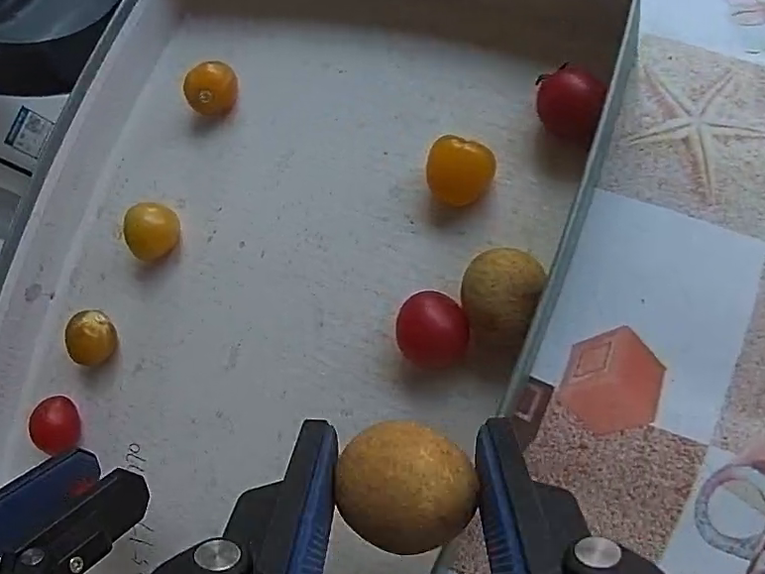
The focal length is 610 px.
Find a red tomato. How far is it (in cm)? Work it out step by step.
Pixel: (431, 322)
Edges: (432, 290), (432, 368)
Span in pixels = 368 − 290 = 78 px
Real span ≈ 2.2 cm
Distance = focal length × real span ÷ span in pixels = 610 × 2.2 ÷ 78 = 17.2 cm
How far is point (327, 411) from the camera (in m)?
0.189
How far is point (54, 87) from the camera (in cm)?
73.7
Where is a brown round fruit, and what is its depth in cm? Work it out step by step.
Pixel: (404, 484)
Edges: (355, 438), (453, 536)
Span in pixels = √((453 − 355)² + (536 − 438)²) = 139 px
Real span ≈ 2.6 cm
Distance = focal length × real span ÷ span in pixels = 610 × 2.6 ÷ 139 = 11.4 cm
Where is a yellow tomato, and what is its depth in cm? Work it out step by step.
Pixel: (459, 171)
Edges: (447, 204), (469, 139)
Span in pixels = √((469 − 447)² + (204 − 139)²) = 69 px
Real span ≈ 2.1 cm
Distance = focal length × real span ÷ span in pixels = 610 × 2.1 ÷ 69 = 18.6 cm
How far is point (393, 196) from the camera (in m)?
0.199
